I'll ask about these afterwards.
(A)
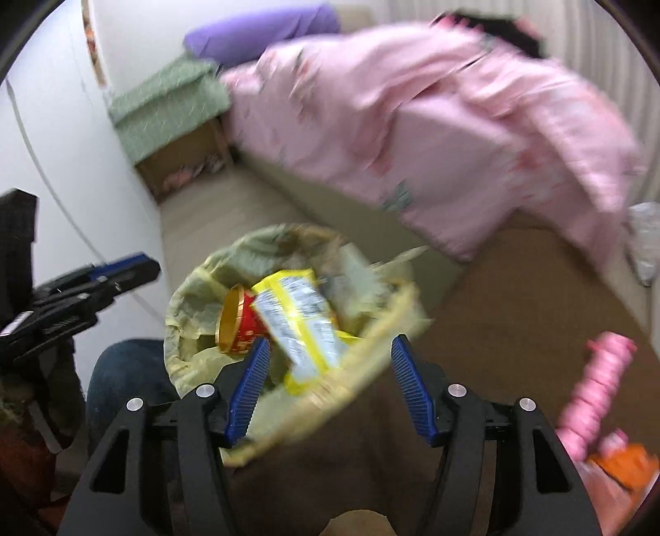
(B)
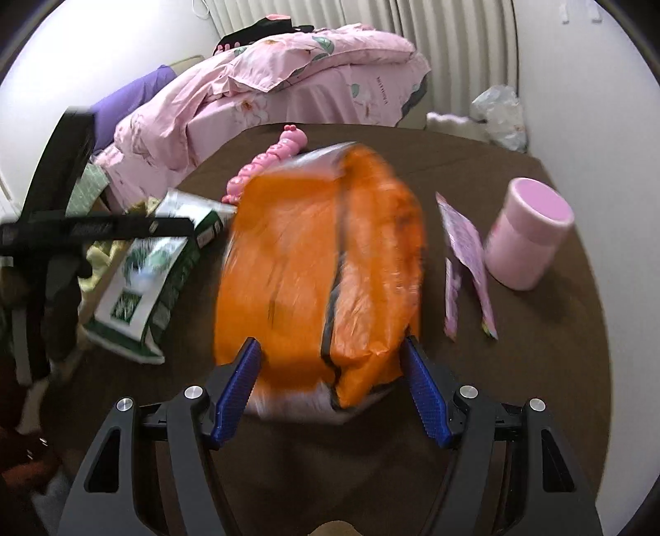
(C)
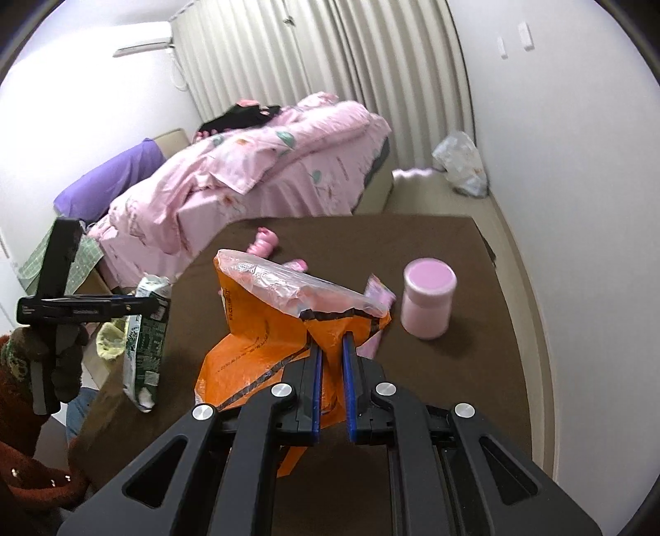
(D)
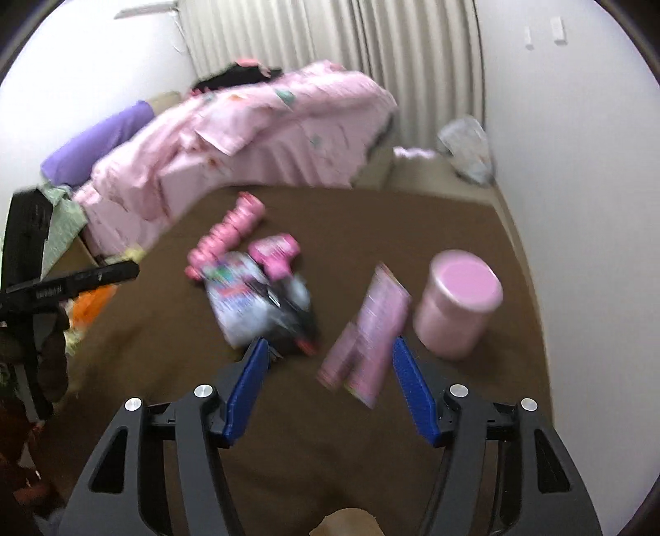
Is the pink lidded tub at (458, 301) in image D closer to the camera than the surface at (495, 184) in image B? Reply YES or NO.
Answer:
YES
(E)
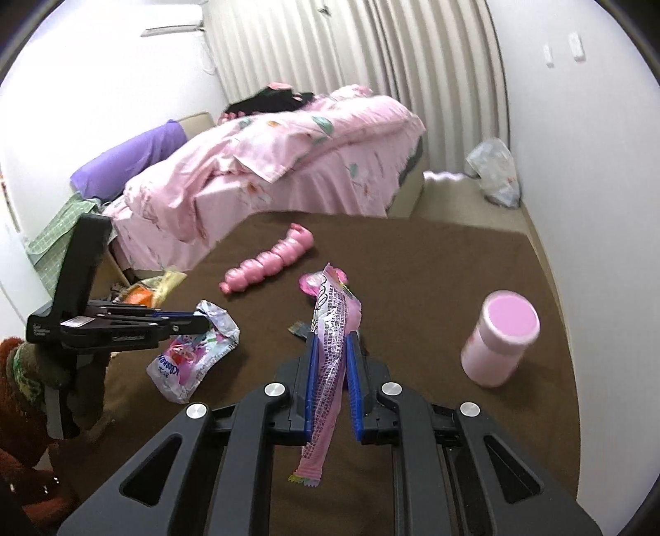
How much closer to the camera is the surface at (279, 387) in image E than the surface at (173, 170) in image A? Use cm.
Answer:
139.0 cm
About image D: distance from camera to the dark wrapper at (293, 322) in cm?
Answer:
20.6 cm
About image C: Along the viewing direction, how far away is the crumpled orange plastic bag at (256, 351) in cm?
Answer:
14.0 cm
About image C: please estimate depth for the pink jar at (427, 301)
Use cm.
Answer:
21.9 cm
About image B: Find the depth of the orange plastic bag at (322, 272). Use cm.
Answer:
11.8 cm
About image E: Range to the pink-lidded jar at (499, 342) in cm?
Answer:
14.6 cm
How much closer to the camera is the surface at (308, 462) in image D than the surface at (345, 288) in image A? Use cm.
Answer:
8.7 cm
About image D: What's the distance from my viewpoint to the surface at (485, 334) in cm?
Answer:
19.7 cm
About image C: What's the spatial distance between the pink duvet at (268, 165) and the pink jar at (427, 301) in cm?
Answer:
46.6 cm
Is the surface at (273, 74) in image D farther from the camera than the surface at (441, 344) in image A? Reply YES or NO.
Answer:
YES
